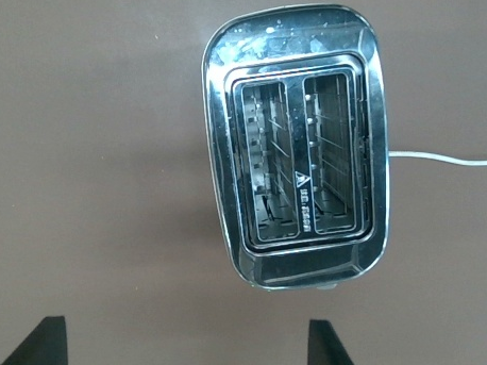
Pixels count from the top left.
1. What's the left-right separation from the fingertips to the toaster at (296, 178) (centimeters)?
8.1 cm right or so.
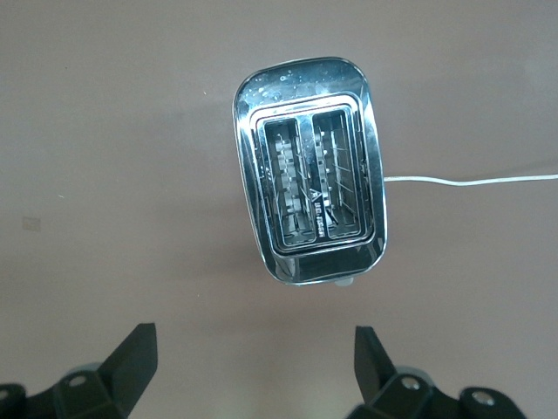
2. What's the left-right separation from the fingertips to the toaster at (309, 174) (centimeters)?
4.5 cm right or so.
